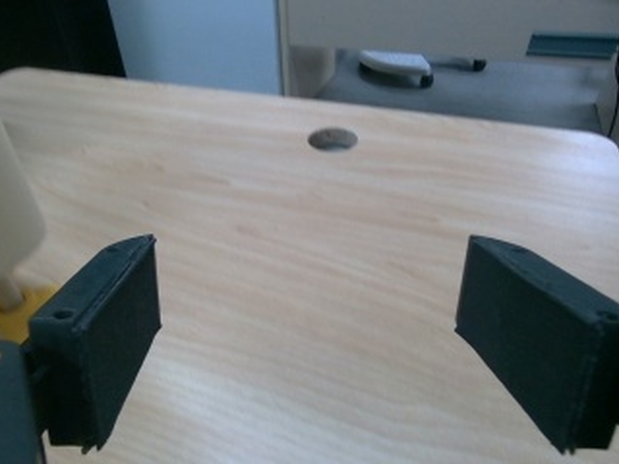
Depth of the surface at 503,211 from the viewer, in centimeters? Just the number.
33.4
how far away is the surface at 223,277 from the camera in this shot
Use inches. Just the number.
11.1
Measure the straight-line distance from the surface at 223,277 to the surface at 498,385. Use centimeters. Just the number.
17.2
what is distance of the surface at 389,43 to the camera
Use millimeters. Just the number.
1415
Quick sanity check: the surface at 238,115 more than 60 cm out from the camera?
no
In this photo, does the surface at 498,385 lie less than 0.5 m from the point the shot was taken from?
yes
